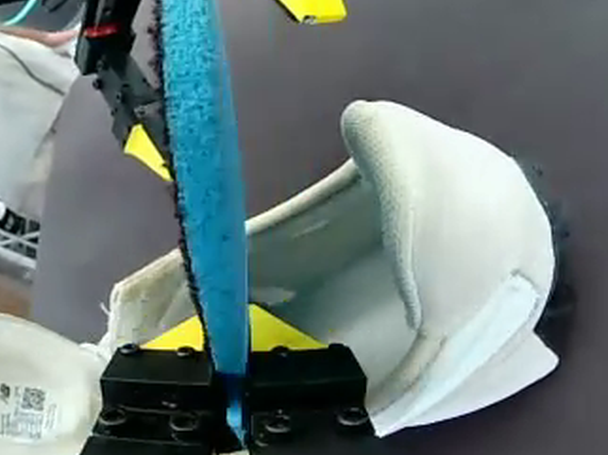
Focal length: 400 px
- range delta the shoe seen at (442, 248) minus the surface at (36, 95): -25.7 in
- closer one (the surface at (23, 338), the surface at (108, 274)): The surface at (23, 338)
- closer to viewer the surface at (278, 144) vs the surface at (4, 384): The surface at (4, 384)
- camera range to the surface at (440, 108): 8.0 in
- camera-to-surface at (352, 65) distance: 9.9 in
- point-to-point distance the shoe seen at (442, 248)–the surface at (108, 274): 13.7 in
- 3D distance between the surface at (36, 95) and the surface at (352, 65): 32.6 in
